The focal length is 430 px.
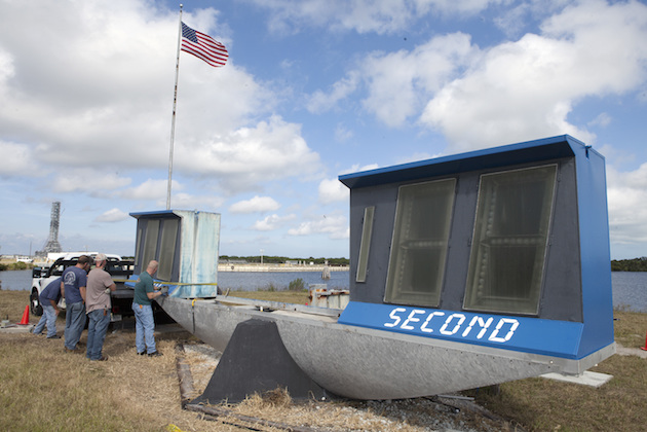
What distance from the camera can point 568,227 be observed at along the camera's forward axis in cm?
444

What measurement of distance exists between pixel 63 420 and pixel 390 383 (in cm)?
388

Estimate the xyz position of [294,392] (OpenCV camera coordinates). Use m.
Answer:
(-0.44, 2.63, 6.36)

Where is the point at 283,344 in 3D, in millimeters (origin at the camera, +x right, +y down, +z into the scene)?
(-606, 1959, 6523)

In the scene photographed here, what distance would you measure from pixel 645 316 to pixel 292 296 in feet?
53.8

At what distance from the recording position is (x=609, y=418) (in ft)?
20.1

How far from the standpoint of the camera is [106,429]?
471cm

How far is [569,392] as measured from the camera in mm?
7297

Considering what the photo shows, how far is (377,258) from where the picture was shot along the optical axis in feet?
20.3

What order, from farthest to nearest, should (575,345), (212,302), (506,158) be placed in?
(212,302) > (506,158) > (575,345)

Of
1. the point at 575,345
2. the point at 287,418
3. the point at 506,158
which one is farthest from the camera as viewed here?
the point at 287,418

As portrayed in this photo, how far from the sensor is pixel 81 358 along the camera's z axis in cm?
812

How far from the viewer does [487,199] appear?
5.12m

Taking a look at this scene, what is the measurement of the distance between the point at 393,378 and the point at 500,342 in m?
1.48

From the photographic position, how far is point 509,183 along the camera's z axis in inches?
195

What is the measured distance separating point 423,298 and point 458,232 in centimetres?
98

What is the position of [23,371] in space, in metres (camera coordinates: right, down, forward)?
(-4.59, 2.38, 6.50)

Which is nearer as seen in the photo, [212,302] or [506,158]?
[506,158]

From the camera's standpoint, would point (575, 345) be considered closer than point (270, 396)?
Yes

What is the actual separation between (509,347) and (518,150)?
6.84 ft

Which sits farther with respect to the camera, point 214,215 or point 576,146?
point 214,215

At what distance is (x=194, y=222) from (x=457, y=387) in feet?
25.1

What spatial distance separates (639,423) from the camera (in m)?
5.98
